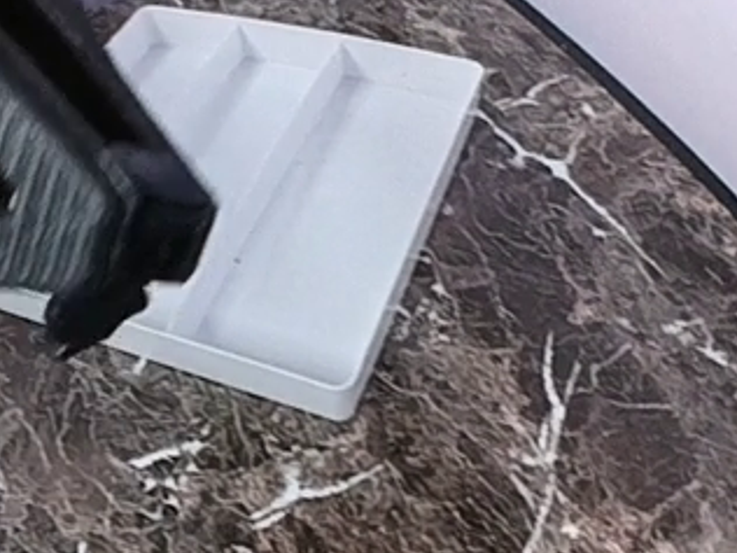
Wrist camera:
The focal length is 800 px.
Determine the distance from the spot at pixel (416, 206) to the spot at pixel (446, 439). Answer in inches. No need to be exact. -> 6 inches.
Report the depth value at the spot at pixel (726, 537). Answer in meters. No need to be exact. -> 0.37 meters.
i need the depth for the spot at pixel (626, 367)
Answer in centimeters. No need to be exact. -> 43 centimeters.
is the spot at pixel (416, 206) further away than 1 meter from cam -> No.
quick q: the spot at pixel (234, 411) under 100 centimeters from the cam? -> Yes.
